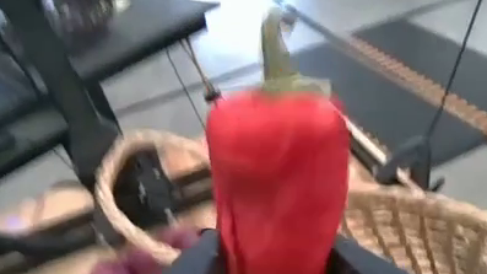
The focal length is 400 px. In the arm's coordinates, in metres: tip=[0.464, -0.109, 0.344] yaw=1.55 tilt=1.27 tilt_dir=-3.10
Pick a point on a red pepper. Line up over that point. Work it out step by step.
Red pepper: at (275, 187)
Spot straight below the gripper: (273, 244)
Error right in the image ≈ 0.004 m
Error up in the image ≈ -0.015 m (as if seen from straight overhead; perspective puts the point's pixel above the landing spot)
Image right, in the arm's axes = (cos(yaw), sin(yaw)) = (cos(1.55), sin(1.55)) = (0.021, 1.000)
Image up, in the arm's axes = (-sin(yaw), cos(yaw)) = (-1.000, 0.021)
Move = error right * image right + error up * image up = 0.004 * (0.021, 1.000) + (-0.015) * (-1.000, 0.021) = (0.015, 0.004) m
New position = tip + move = (0.464, -0.109) + (0.015, 0.004) = (0.479, -0.105) m
Distance to move = sqrt(0.015^2 + 0.004^2) = 0.016 m
Already lined up (within 0.02 m)? 0.016 < 0.02, so yes
